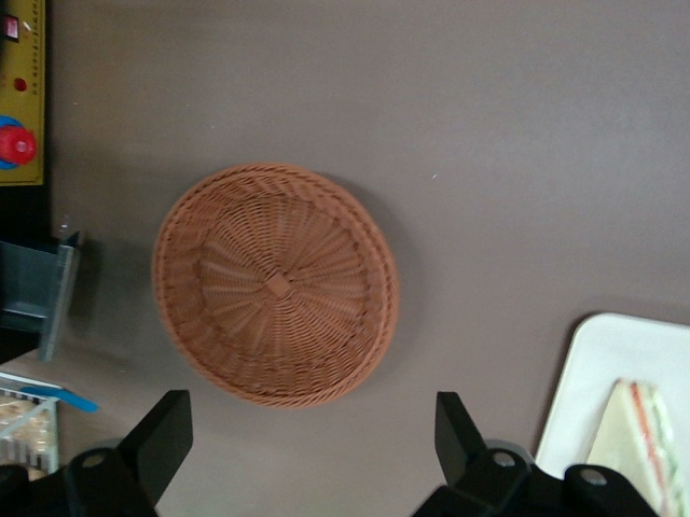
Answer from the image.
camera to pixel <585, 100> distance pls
Around 42 cm.

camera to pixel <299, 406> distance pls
Around 50 cm.

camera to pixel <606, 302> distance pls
Around 47 cm.

